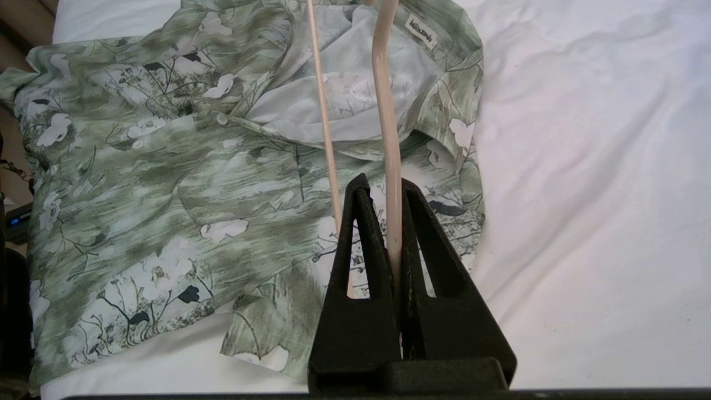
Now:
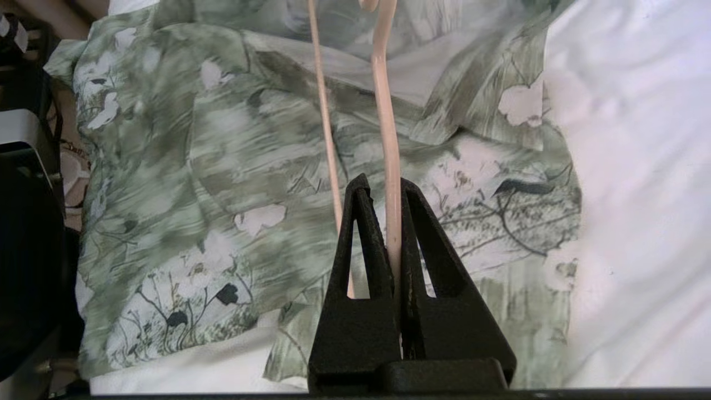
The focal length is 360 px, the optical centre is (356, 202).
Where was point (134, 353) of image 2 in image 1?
[96, 351]
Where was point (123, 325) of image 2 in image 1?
[85, 328]
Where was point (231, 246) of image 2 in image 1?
[193, 251]
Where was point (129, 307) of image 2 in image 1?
[91, 312]
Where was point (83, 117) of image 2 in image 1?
[27, 135]
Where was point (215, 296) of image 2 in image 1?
[178, 297]
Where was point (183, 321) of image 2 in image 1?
[144, 319]
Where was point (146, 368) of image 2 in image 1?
[108, 362]
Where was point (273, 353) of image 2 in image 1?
[229, 333]
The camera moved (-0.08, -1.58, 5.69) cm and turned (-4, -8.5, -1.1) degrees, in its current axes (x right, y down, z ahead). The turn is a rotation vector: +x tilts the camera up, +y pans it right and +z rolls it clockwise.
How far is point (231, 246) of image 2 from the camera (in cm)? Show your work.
Same point in image 1: (193, 251)
Lens distortion: small
With the camera's turn undone = (193, 251) rotated by (4, 8.5, 1.1) degrees = (254, 221)
Disparity in y = 221 − 246 = -25 px
Pixels from centre = 221 − 202 = 19 px
Depth = (focal length × move down − pixels from centre × move ahead) ÷ disparity = (360 × (-1.58) − 19 × 5.69) ÷ (-25) = (-568.8 − 108.11) ÷ (-25) = -676.91 ÷ (-25) = 27.1 cm
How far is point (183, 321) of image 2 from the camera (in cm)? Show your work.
Same point in image 1: (144, 319)
Lens distortion: small
With the camera's turn undone = (144, 319) rotated by (4, 8.5, 1.1) degrees = (212, 281)
Disparity in y = 281 − 321 = -40 px
Pixels from centre = 281 − 202 = 79 px
Depth = (focal length × move down − pixels from centre × move ahead) ÷ disparity = (360 × (-1.58) − 79 × 5.69) ÷ (-40) = (-568.8 − 449.51) ÷ (-40) = -1018.31 ÷ (-40) = 25.5 cm
